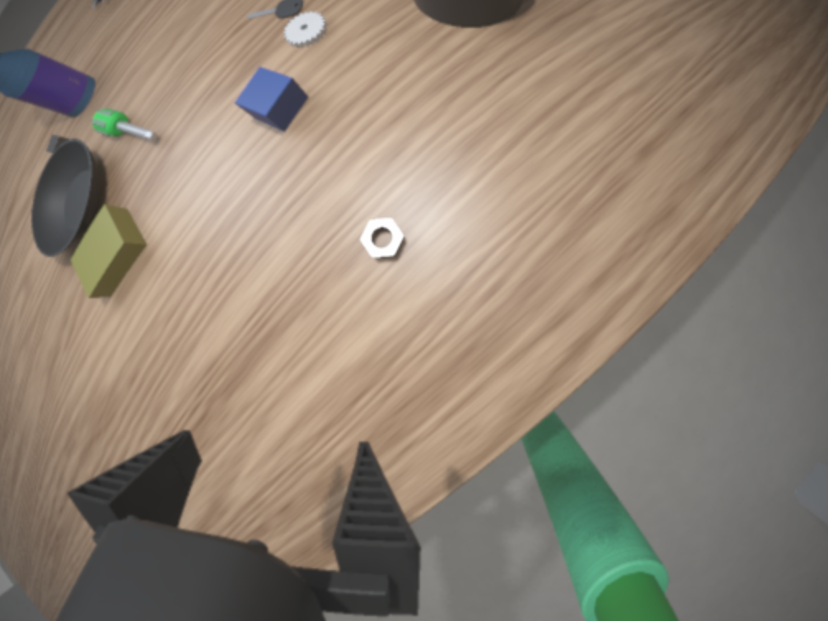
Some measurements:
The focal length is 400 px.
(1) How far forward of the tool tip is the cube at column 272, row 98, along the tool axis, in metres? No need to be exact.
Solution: approximately 0.20 m
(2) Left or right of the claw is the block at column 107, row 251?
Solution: left
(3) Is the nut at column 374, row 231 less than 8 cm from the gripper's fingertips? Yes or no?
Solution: no
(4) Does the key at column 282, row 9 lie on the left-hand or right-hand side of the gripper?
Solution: left
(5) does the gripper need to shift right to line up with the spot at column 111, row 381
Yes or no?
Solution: no
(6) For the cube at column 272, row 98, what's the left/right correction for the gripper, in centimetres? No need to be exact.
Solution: 6 cm to the left
